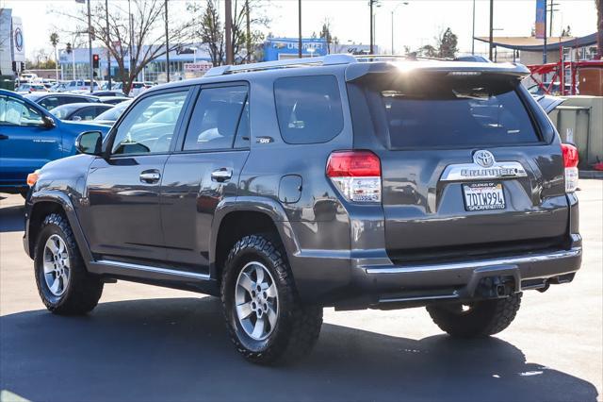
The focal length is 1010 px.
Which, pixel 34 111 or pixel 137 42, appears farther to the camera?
pixel 137 42

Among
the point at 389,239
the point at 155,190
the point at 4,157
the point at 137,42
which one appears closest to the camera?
the point at 389,239

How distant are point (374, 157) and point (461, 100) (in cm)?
81

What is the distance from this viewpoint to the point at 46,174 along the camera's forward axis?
8.24 m

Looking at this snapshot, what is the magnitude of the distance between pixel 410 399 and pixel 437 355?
1.12m

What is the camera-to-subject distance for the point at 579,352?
22.4 feet

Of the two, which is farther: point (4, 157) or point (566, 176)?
point (4, 157)

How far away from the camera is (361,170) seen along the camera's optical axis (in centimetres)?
568

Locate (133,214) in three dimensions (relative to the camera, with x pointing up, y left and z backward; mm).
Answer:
(-99, 1221, -7320)

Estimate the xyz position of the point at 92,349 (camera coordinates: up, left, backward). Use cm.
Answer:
(-103, 144, -698)

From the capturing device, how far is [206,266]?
674 cm

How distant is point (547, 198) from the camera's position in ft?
20.4

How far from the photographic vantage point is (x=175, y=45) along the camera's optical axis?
51875 millimetres

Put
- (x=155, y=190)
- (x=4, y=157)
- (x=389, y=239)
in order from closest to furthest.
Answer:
1. (x=389, y=239)
2. (x=155, y=190)
3. (x=4, y=157)

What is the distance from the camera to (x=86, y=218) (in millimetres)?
7770

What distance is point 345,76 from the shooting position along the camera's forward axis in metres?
5.95

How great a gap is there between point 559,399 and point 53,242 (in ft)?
14.3

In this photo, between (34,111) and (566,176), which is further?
(34,111)

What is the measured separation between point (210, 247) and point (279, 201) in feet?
2.63

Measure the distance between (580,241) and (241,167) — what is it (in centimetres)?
221

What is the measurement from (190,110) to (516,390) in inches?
114

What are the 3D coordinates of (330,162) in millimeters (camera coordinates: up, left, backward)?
(217, -164, -5746)

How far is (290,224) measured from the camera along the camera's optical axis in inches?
233
